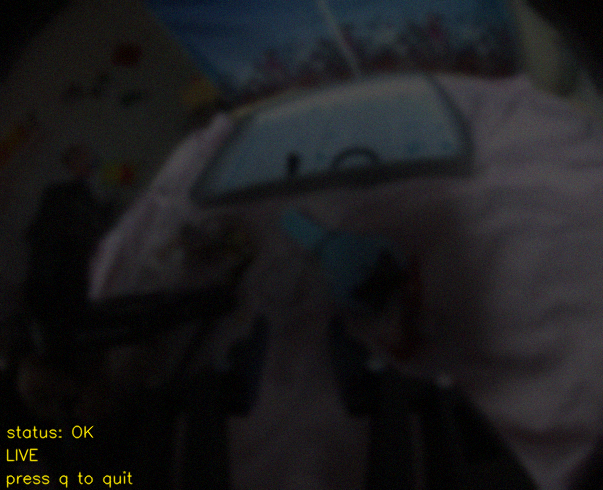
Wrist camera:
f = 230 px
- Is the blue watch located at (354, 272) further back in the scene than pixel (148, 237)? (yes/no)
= No
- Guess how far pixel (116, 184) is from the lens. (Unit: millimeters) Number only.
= 1495
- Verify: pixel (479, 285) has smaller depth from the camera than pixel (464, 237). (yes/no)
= Yes
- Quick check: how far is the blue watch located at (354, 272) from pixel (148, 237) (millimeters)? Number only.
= 346
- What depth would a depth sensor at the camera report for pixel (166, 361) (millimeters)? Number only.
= 150
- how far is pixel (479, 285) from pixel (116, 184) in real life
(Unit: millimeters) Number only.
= 2308
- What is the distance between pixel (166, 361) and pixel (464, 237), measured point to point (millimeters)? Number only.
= 241
